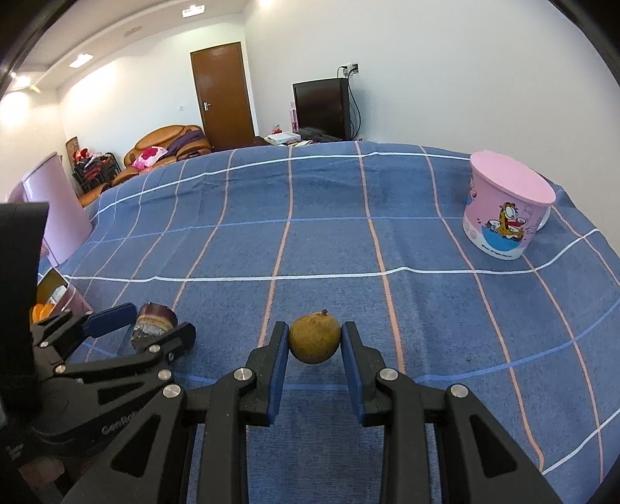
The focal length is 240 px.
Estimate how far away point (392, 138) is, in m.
1.168
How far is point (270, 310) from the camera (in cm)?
17.3
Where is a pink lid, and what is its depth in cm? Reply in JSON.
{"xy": [502, 172], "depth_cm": 16.1}
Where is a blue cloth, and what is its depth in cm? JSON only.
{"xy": [158, 221], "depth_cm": 29.7}
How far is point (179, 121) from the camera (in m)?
2.946
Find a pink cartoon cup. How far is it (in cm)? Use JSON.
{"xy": [508, 200], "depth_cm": 14.8}
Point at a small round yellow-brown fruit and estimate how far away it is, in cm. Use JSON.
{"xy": [315, 333], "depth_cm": 10.9}
